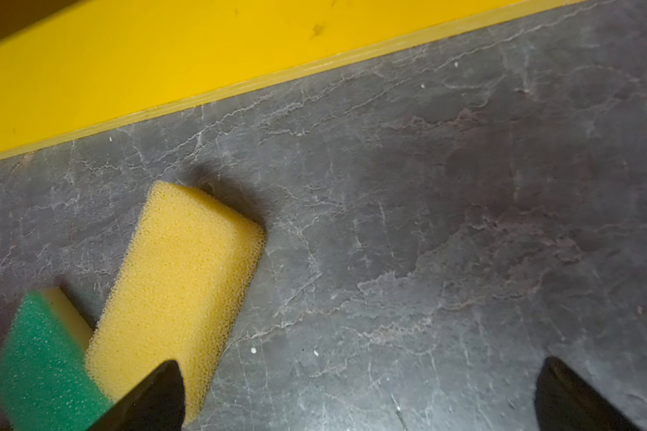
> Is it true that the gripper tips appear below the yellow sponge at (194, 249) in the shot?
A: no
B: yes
B
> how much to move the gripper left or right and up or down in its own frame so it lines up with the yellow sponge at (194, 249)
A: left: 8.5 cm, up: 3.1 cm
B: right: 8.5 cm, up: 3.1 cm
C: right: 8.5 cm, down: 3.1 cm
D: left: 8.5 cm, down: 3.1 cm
D
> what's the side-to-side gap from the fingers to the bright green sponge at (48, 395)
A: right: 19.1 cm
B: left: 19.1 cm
B
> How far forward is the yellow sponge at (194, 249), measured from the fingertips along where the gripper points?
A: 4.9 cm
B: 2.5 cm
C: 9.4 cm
C
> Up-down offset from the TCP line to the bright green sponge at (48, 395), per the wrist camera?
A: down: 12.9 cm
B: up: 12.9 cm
A
